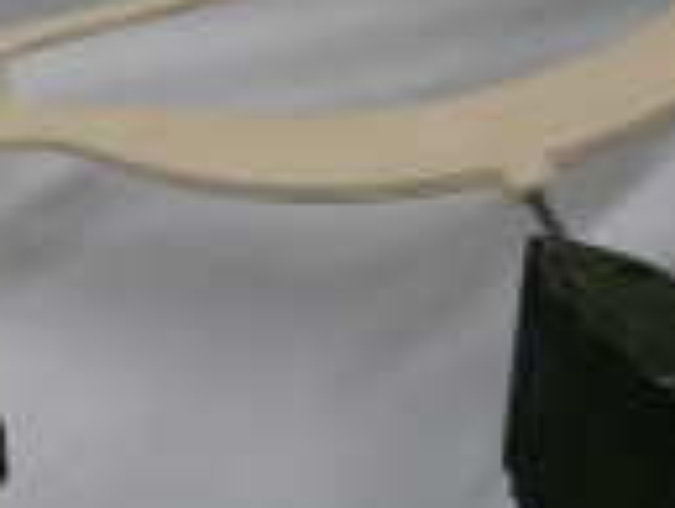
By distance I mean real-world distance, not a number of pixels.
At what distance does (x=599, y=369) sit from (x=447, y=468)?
0.086 meters

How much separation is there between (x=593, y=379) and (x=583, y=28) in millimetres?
175

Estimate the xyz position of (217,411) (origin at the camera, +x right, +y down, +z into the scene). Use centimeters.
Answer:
(-2.0, 2.5, 18.2)

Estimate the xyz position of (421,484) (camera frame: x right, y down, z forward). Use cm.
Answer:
(1.2, 3.5, 17.5)

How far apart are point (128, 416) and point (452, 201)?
0.075 m

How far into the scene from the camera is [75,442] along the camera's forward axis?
0.177 meters

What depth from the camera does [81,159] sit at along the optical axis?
22.3cm

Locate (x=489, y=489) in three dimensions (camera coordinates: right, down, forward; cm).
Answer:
(2.2, 3.6, 17.5)

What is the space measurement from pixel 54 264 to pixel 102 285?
0.011 meters

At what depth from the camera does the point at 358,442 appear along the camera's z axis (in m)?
0.180

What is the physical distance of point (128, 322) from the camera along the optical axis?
19.5 centimetres

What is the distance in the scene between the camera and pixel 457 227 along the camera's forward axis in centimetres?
21.2

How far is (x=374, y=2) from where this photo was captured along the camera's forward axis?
263 mm

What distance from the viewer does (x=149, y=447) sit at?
17.6 centimetres

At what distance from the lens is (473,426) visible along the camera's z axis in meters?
0.183

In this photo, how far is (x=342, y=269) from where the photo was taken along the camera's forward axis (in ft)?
0.674

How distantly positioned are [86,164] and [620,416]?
0.152 m
